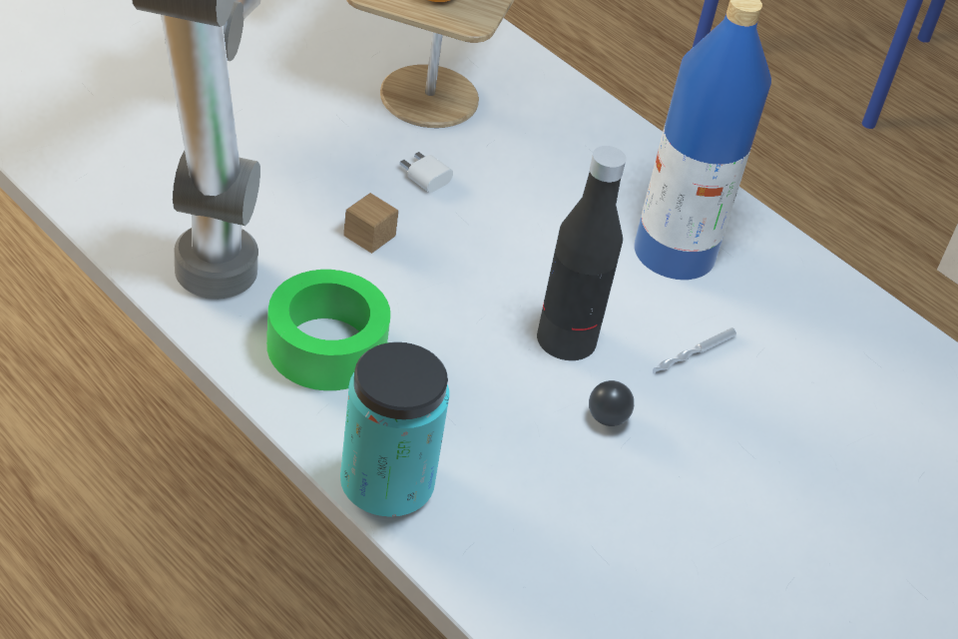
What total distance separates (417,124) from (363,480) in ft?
1.82

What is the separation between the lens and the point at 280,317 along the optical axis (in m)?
1.45

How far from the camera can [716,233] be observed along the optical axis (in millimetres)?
1594

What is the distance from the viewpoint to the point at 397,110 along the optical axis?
175.9cm

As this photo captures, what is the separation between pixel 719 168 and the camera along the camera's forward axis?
5.000 ft

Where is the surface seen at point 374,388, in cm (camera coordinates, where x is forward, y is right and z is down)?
(127.2, -8.5, 5.6)

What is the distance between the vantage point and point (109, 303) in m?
2.53

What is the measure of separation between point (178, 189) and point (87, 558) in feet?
2.95

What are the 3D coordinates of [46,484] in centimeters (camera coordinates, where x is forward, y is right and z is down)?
(225.5, -62.3, 23.8)

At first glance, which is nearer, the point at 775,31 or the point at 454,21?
the point at 454,21

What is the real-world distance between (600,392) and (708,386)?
0.13 meters

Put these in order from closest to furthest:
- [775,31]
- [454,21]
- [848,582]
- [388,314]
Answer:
[848,582] < [388,314] < [454,21] < [775,31]

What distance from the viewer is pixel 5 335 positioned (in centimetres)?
244.9

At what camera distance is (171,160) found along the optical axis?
65.42 inches

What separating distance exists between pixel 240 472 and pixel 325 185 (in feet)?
2.53

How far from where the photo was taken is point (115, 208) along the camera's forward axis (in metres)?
1.60
